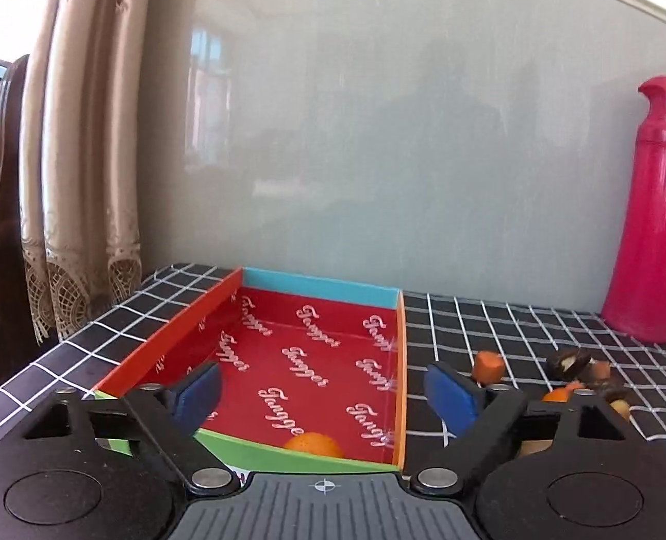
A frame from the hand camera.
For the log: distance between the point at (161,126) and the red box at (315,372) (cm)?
They're about 49.2 cm apart.
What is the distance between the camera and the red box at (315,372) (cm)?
I'd estimate 32.4 cm.
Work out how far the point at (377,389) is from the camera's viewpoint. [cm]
About 30.8 cm.
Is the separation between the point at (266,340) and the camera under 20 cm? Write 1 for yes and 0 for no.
0
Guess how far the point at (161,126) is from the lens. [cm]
Somewhere near 57.0 cm.
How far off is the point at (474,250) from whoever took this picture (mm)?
Roughly 545 mm.
